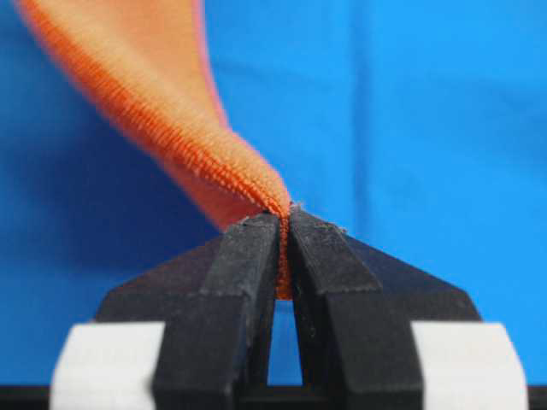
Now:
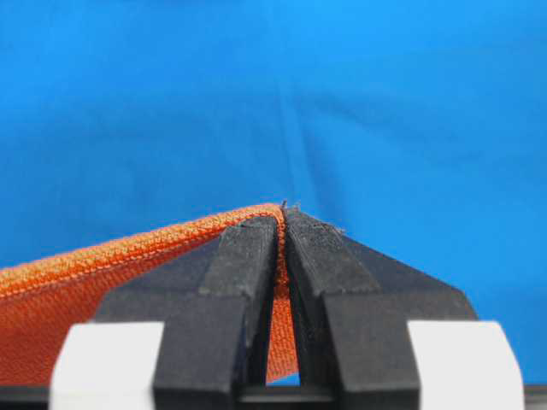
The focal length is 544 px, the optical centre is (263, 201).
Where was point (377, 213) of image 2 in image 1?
[414, 24]
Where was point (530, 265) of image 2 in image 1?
[521, 96]
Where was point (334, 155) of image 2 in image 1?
out of view
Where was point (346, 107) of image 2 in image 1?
out of view
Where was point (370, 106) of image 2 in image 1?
out of view
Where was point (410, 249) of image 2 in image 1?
[433, 58]
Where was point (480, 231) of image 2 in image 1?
[491, 61]
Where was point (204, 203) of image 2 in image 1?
out of view
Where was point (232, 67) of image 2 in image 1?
out of view
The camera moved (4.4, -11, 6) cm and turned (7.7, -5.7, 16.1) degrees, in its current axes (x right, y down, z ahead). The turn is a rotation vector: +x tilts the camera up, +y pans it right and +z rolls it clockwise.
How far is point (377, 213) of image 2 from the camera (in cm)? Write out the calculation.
Match in image 1: (414, 24)
Lens distortion: small
Without the rotation = (414, 24) rotated by (-7.7, 5.7, -16.1) degrees = (421, 56)
Parallax in y = 56 - 213 = -157 px
Pixels from centre = 56 - 201 = -145 px
Depth = (focal length * move down - pixels from centre * move ahead) / parallax = (544 * (-11) - (-145) * 6) / (-157) = (-5984 - (-870)) / (-157) = -5114 / (-157) = 32.6 cm
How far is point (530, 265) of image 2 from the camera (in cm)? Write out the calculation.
Match in image 1: (521, 96)
Lens distortion: small
Without the rotation = (521, 96) rotated by (-7.7, 5.7, -16.1) degrees = (551, 90)
Parallax in y = 90 - 265 = -175 px
Pixels from centre = 90 - 201 = -111 px
Depth = (focal length * move down - pixels from centre * move ahead) / parallax = (544 * (-11) - (-111) * 6) / (-175) = (-5984 - (-666)) / (-175) = -5318 / (-175) = 30.4 cm
